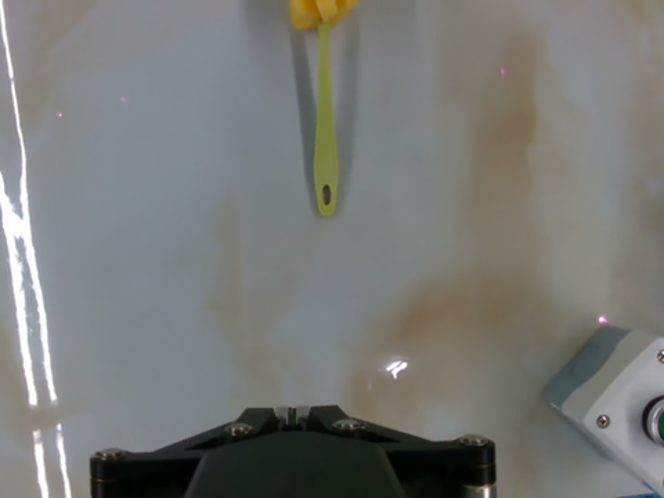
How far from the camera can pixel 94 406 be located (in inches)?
17.08

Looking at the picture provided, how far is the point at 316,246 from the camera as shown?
1.444 ft

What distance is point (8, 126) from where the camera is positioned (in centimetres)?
43.5

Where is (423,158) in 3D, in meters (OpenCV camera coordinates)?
(0.064, -0.063, 0.443)

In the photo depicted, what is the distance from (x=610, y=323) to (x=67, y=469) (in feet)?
1.29

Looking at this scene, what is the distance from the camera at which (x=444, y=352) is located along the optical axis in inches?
17.39

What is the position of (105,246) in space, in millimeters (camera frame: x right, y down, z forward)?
(-160, -2, 436)

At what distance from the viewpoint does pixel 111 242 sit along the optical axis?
43.6 centimetres

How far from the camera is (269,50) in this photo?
44.1cm

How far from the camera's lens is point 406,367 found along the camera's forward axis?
441mm

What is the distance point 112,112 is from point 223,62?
8.6 cm

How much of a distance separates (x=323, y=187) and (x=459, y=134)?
10.3 cm

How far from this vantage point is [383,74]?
17.46 inches

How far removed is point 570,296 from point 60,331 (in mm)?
359

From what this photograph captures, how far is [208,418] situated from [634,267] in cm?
31.5

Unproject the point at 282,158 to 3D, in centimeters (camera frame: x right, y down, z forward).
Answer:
(-3.5, -6.4, 44.0)

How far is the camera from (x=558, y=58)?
0.45 meters

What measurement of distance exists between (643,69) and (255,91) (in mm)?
270
